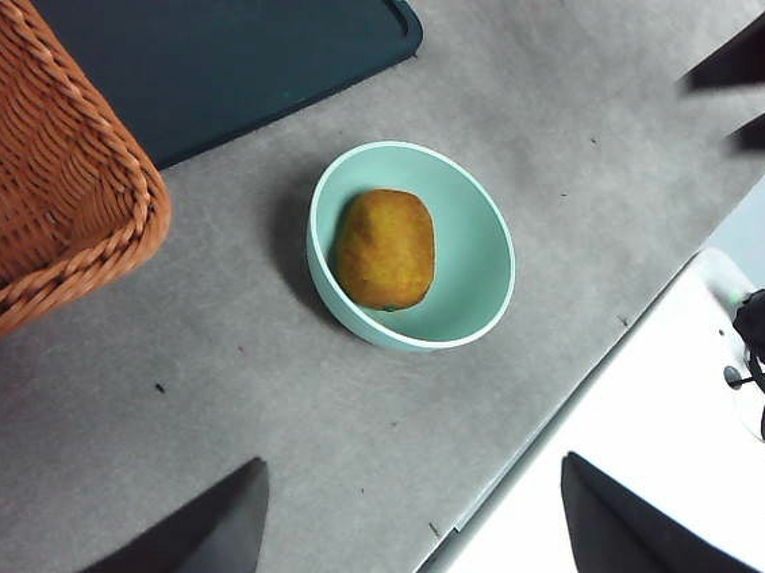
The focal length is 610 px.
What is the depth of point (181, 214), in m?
0.328
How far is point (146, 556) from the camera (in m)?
0.085
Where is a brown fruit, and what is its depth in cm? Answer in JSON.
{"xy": [383, 249], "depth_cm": 32.4}
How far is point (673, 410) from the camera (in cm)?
44.1
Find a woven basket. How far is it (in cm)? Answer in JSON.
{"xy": [56, 203], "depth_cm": 28.4}
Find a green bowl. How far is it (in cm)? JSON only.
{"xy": [477, 302], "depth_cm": 35.5}
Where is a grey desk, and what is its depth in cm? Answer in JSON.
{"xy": [246, 392], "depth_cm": 31.1}
